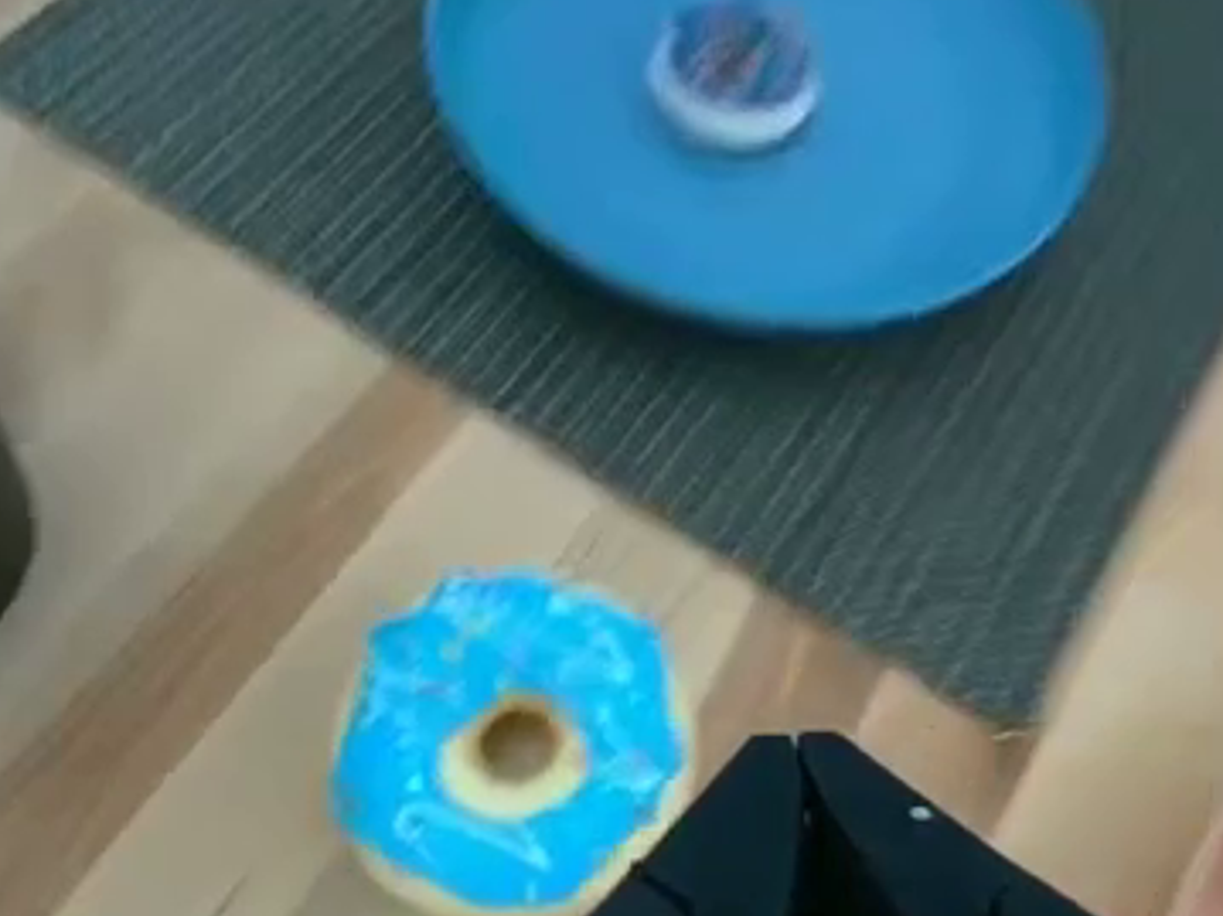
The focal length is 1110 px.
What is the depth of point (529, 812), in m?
0.24
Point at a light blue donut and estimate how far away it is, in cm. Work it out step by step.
Location: (509, 635)
Opposite edges: (435, 884), (582, 591)
Span in the image = sqrt((582 - 435)^2 + (884 - 591)^2) = 328 px
True span ≈ 7.3 cm
Depth = focal length * true span / span in the image = 1110 * 7.3 / 328 = 24.7 cm
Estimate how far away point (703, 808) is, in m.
0.09
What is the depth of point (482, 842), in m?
0.24
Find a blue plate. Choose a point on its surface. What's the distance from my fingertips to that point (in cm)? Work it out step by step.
Where the fingertips would meet: at (805, 793), depth ≈ 11.0 cm
Blue plate: at (836, 233), depth ≈ 34.2 cm
Ahead = object depth - fingertip depth = 34.2 - 11.0 = 23.2 cm
Right of the fingertips ≈ 3.1 cm
Down from the fingertips ≈ -13.3 cm
Total distance = sqrt(ahead^2 + right^2 + down^2) = sqrt(23.2^2 + 3.1^2 + (-13.3)^2) = 26.9 cm
